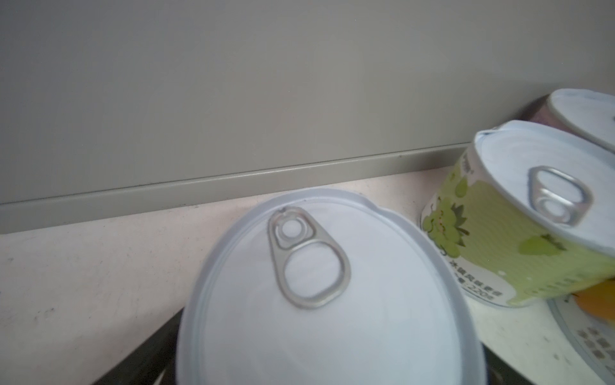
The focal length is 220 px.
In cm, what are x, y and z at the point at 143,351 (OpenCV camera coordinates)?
(-5.2, 4.8, 6.8)

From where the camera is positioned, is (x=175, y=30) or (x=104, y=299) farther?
(x=104, y=299)

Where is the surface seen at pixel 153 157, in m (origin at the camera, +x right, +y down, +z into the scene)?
(-0.085, -0.016, 0.117)

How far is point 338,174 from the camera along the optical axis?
161 millimetres

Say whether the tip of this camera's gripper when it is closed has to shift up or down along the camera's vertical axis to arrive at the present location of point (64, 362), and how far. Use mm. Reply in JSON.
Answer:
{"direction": "down", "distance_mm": 20}

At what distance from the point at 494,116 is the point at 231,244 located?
19.6 centimetres

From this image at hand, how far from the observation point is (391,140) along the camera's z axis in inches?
5.94

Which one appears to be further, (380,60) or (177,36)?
(380,60)

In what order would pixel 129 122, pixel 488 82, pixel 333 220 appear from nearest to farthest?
pixel 333 220 → pixel 129 122 → pixel 488 82

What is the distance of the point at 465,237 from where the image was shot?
0.348 feet

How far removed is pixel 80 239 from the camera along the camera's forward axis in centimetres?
12.8

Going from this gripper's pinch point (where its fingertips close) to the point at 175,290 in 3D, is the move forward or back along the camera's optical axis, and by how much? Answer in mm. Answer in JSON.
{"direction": "forward", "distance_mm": 20}

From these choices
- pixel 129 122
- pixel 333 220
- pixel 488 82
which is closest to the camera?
pixel 333 220

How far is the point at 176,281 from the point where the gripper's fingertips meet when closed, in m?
0.076

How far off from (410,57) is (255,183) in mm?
114

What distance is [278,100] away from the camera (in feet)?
0.366

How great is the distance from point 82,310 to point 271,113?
0.132 meters

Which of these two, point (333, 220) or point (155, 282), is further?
point (155, 282)

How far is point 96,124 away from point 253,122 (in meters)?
0.070

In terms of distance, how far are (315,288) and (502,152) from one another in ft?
0.359

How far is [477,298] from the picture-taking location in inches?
4.63

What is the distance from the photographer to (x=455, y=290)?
0.203 ft

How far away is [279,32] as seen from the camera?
0.090 meters

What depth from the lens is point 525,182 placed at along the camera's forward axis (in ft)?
0.302

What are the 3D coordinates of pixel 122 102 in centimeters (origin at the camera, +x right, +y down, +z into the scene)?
(-8.3, -3.6, 9.5)

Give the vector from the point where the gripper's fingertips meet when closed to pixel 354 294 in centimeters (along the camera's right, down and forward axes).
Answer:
(1.3, -2.3, -3.3)
